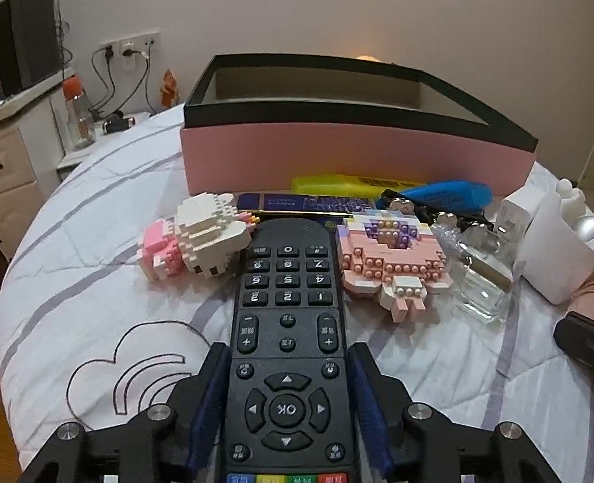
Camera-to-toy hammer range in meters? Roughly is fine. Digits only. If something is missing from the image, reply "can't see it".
can't see it

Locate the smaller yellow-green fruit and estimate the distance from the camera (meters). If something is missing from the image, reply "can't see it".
can't see it

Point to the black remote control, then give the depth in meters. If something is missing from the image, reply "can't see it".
(288, 344), 0.11 m

